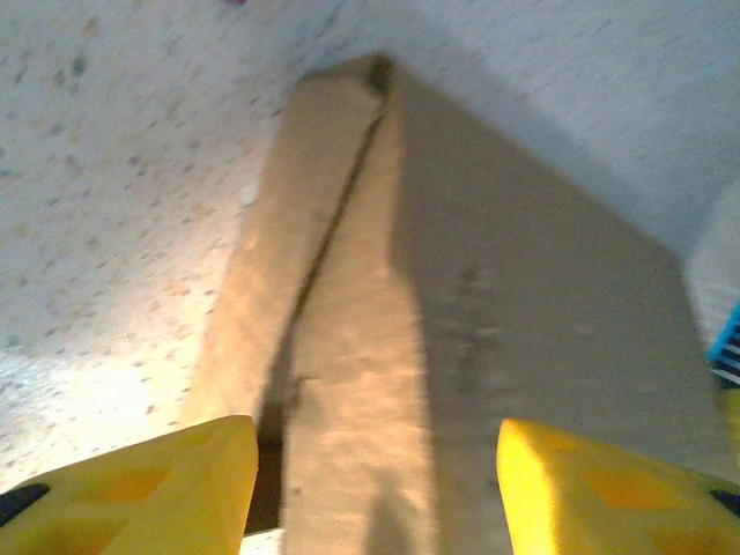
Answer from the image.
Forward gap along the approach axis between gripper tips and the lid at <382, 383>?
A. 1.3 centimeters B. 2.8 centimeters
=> B.
